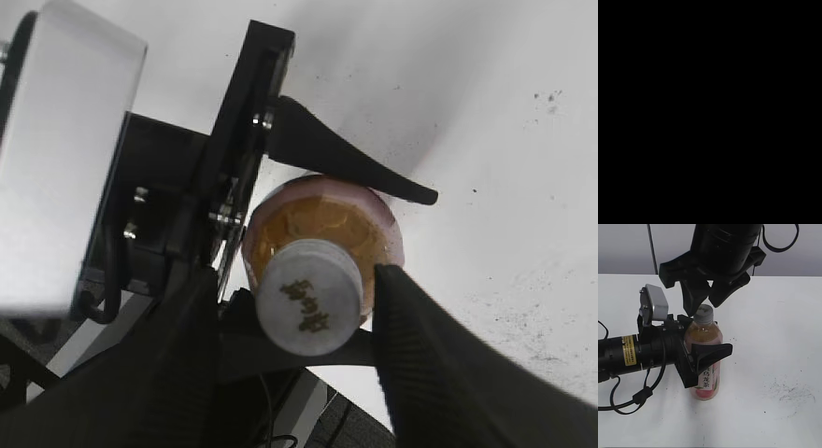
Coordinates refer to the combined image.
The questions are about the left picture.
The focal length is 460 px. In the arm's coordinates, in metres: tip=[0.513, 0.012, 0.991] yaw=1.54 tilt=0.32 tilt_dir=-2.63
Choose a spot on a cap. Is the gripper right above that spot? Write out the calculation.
Cap: pixel (309, 308)
Where the gripper would land: (296, 303)
Error right in the picture ≈ 0.004 m
Error up in the picture ≈ 0.000 m
Picture right, in the arm's axes = (cos(yaw), sin(yaw)) = (cos(1.54), sin(1.54)) = (0.031, 1.000)
Picture up, in the arm's axes = (-sin(yaw), cos(yaw)) = (-1.000, 0.031)
Move = error right × picture right + error up × picture up = 0.004 × (0.031, 1.000) + 0.000 × (-1.000, 0.031) = (0.000, 0.004) m
New position = tip + move = (0.513, 0.012) + (0.000, 0.004) = (0.513, 0.016) m
Length of the move = √(0.000² + 0.004²) = 0.004 m
Lined up (within 0.02 m)? 0.004 < 0.02, so yes
